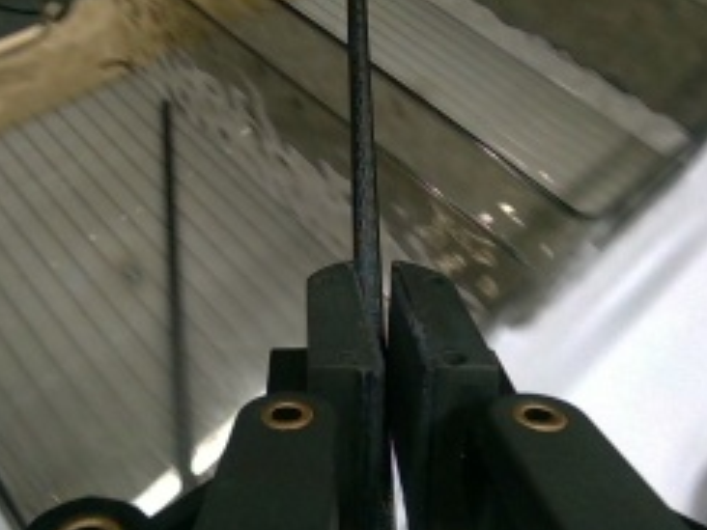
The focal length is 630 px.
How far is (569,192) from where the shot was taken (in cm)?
32.3

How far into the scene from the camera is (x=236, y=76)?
26.4 centimetres

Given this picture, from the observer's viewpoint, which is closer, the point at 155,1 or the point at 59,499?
the point at 59,499

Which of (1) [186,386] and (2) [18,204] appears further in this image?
(2) [18,204]

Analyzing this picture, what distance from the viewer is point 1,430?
224 mm

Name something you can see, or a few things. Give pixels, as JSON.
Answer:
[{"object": "chopstick", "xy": [360, 114]}]

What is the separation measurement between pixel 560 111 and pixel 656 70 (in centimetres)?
5.0

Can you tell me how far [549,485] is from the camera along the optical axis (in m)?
0.06

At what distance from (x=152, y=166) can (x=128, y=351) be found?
99 mm

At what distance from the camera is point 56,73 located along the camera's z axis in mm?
313

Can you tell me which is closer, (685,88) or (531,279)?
(531,279)

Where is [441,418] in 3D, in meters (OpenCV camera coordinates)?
(0.011, 0.019, 0.079)

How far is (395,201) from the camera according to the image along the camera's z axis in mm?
231

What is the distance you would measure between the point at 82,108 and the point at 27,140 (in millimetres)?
33

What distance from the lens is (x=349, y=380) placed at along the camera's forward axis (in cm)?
8.0

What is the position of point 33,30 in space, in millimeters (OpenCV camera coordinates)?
(-154, -113, 294)

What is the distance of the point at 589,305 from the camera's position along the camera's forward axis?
0.29 meters

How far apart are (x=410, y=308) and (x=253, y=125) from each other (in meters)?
0.20
